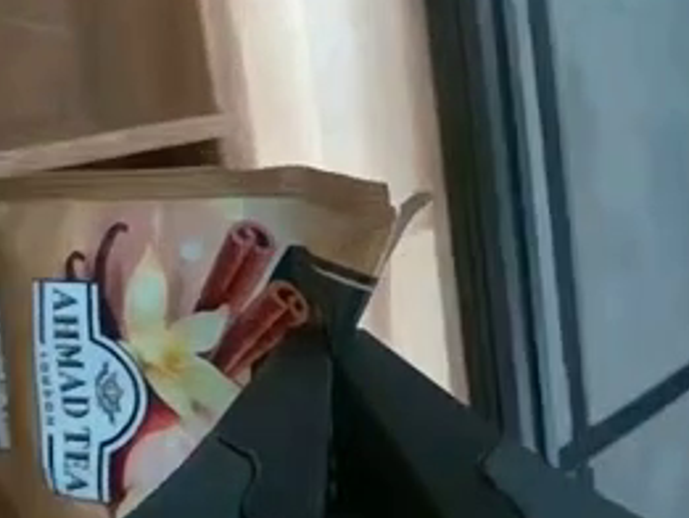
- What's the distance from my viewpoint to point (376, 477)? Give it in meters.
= 0.08
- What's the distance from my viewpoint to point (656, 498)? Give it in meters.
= 2.28
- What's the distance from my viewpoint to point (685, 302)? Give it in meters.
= 2.36
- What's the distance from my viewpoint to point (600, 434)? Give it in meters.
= 2.09
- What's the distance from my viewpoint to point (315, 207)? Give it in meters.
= 0.11
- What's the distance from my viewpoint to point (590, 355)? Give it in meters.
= 2.04
